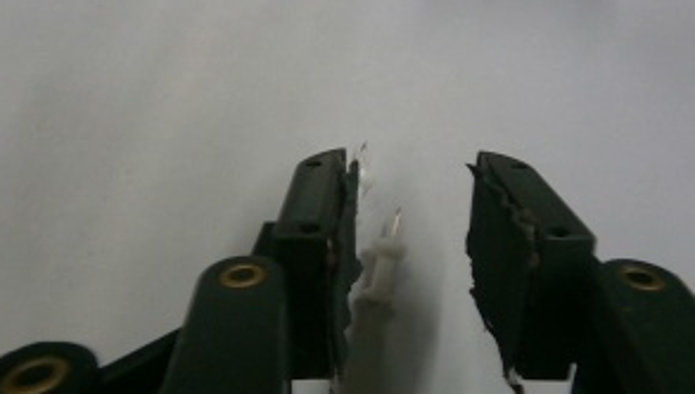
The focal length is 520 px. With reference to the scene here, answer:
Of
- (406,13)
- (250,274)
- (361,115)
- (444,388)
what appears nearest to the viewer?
(250,274)

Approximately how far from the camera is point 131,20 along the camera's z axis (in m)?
0.147

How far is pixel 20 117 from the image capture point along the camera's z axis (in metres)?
0.128

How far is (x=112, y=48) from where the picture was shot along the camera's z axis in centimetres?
14.1

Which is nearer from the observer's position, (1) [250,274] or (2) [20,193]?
(1) [250,274]

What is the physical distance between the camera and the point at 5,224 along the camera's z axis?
116mm

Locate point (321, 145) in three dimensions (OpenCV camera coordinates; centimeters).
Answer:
(-0.7, -1.4, 13.8)

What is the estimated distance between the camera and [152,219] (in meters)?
0.122

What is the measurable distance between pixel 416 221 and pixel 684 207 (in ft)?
0.272

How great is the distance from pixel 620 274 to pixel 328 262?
41mm

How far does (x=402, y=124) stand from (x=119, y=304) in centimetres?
8.4

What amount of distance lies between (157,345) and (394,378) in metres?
0.061

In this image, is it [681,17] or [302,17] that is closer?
[302,17]

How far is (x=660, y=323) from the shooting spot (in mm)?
60

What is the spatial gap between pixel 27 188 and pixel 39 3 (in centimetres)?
5.9

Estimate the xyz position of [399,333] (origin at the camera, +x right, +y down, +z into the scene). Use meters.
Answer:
(0.012, 0.031, 0.119)

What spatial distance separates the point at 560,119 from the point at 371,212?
0.070 metres

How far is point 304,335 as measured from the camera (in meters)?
0.078

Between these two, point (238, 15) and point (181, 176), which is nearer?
point (181, 176)

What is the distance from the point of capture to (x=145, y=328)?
0.111 m

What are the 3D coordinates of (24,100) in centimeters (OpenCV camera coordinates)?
(-8.1, -2.4, 13.0)

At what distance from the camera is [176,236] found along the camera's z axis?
4.75 inches

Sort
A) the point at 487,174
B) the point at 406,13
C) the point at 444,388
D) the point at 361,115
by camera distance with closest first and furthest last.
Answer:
the point at 487,174 < the point at 444,388 < the point at 361,115 < the point at 406,13
